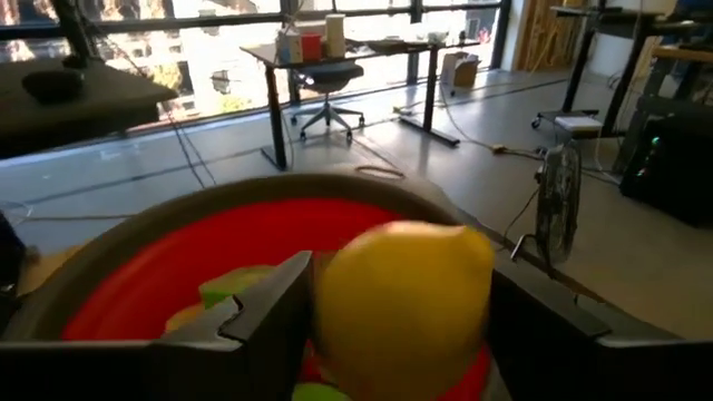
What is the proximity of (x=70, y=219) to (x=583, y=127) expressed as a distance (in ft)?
11.682

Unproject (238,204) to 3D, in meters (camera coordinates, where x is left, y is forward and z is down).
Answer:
(0.078, 0.227, 0.003)

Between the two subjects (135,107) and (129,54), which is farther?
(129,54)

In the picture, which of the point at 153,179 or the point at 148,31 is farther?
the point at 148,31

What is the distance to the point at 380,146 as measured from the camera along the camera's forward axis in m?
2.874

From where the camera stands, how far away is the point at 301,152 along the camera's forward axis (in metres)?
2.797

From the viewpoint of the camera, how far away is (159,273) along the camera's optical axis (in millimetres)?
193

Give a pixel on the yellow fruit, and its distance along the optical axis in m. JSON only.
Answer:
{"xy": [401, 292], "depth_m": 0.077}

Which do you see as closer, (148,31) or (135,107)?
(135,107)

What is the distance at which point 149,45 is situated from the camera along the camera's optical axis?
9.477 ft

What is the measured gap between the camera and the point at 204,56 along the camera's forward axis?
3.100m

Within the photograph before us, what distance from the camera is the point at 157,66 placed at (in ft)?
9.797

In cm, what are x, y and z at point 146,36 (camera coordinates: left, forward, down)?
(173.3, 284.8, -131.2)

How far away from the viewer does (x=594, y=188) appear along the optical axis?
2.316m

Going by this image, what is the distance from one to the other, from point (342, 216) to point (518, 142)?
302.4 centimetres

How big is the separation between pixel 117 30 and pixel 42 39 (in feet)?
1.551

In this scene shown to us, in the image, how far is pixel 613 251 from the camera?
1790 mm

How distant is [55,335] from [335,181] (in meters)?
0.156
